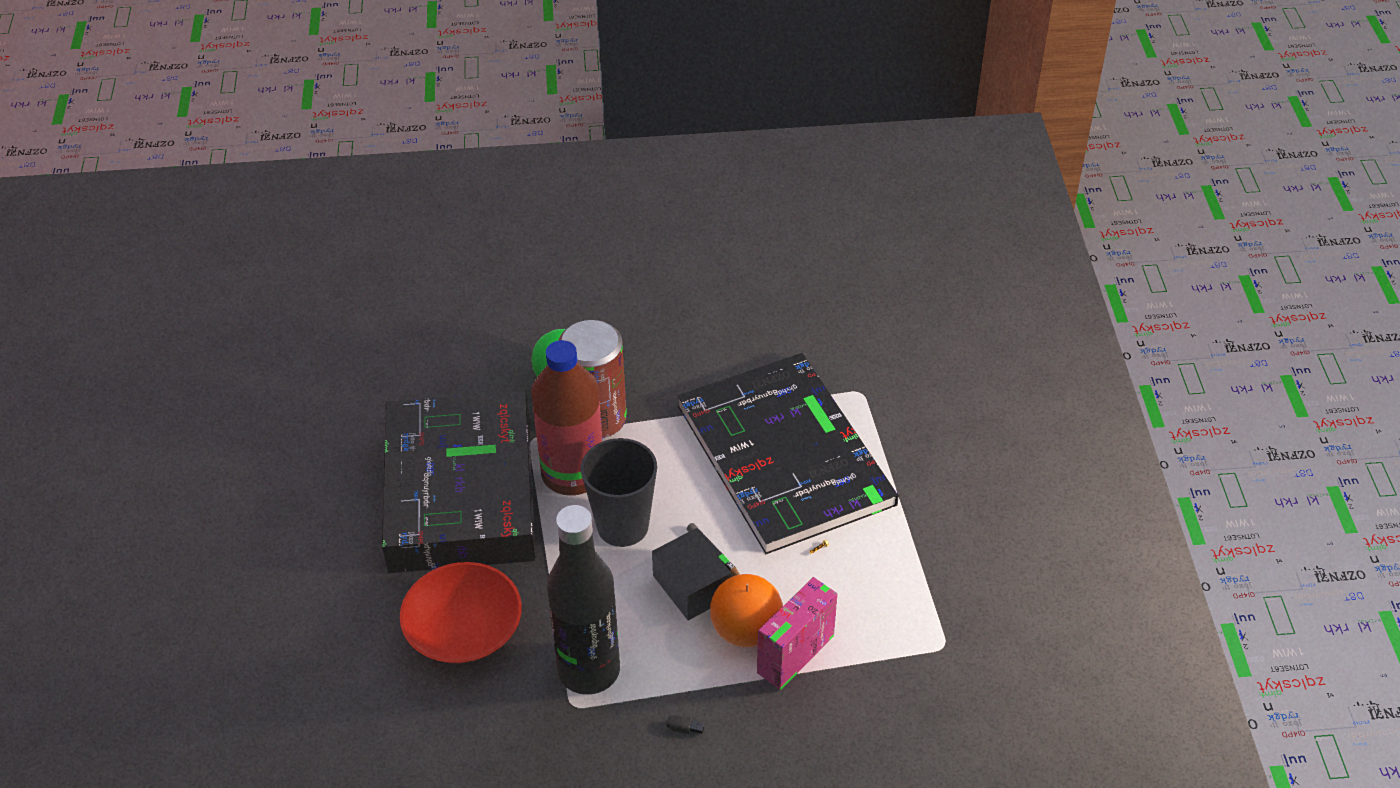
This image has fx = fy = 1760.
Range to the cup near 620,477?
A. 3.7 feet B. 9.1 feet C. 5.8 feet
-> C. 5.8 feet
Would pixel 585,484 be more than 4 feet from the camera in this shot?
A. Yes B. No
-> A. Yes
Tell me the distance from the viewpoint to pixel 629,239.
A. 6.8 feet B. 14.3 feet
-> A. 6.8 feet
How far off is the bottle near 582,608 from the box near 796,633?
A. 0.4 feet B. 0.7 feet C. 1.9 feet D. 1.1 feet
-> B. 0.7 feet
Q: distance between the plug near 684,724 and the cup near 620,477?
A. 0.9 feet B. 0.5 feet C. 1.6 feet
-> A. 0.9 feet
